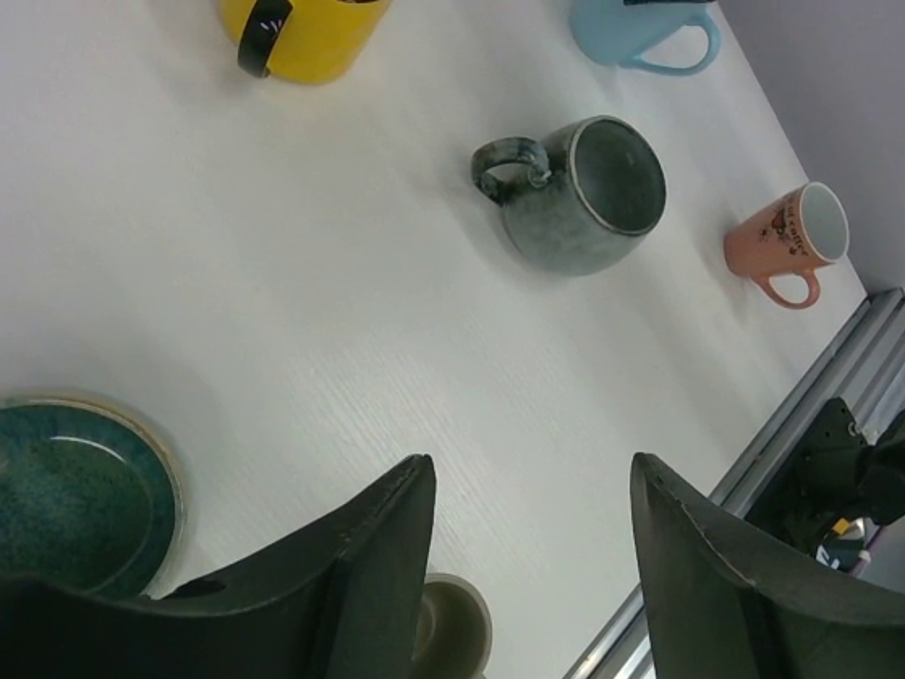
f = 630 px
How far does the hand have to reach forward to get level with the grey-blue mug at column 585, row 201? Approx. 251 millimeters.
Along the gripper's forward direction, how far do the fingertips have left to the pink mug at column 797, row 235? It's 343 millimeters.
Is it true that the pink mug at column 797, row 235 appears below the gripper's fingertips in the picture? No.
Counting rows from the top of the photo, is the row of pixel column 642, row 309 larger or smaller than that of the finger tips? The row number is smaller for pixel column 642, row 309.
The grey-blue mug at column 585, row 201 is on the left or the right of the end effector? Right!
